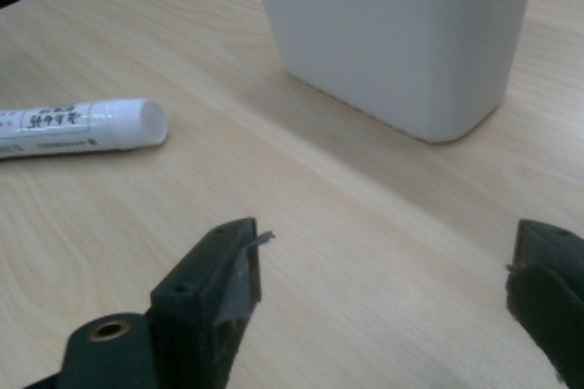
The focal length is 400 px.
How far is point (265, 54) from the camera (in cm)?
29.4
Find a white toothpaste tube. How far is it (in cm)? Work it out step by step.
Pixel: (118, 123)
Edge pixels: (60, 105), (64, 152)
Apparent size = √((64 - 60)² + (152 - 105)²) = 47 px
Actual size ≈ 2.8 cm
Depth = focal length × actual size / apparent size = 400 × 2.8 / 47 = 23.8 cm
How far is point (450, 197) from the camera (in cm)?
19.5
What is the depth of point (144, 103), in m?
0.23
